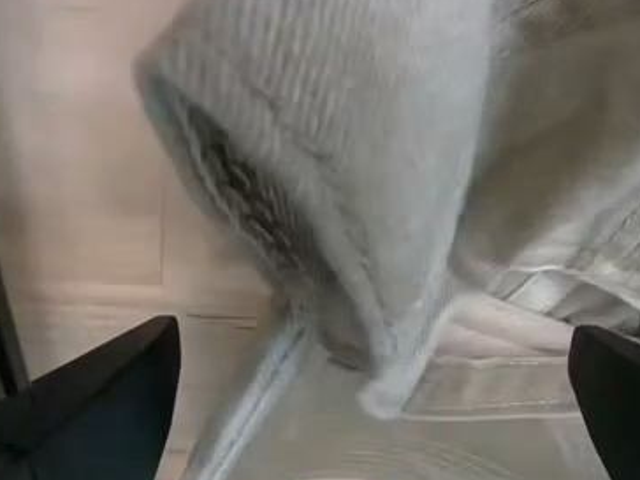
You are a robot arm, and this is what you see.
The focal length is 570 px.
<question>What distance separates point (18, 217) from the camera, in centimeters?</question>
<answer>Somewhere near 11.7 cm.</answer>
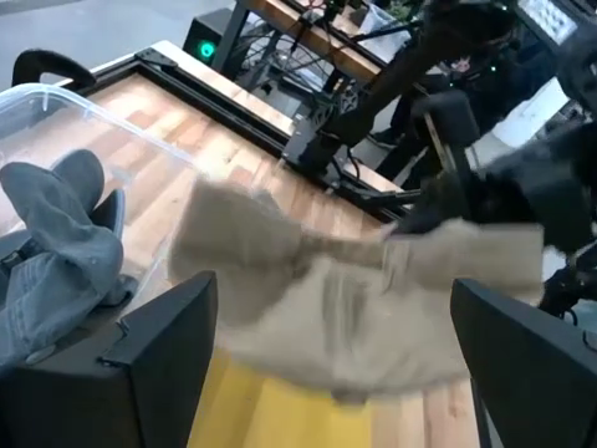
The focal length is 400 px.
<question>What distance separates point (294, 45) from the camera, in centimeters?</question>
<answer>Somewhere near 179.0 cm.</answer>
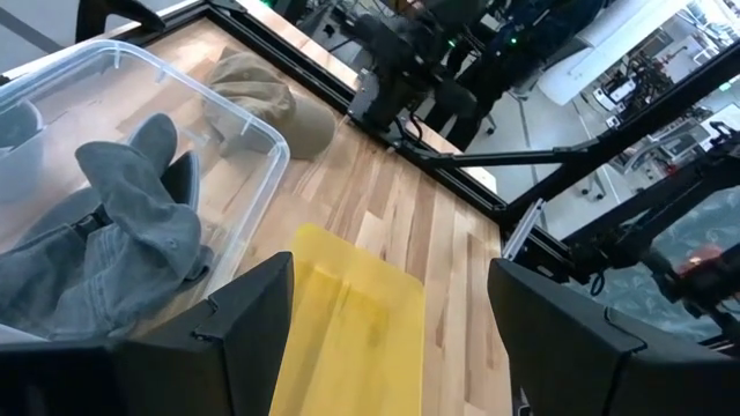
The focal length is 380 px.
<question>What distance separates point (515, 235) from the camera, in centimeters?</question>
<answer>Somewhere near 80.8 cm.</answer>
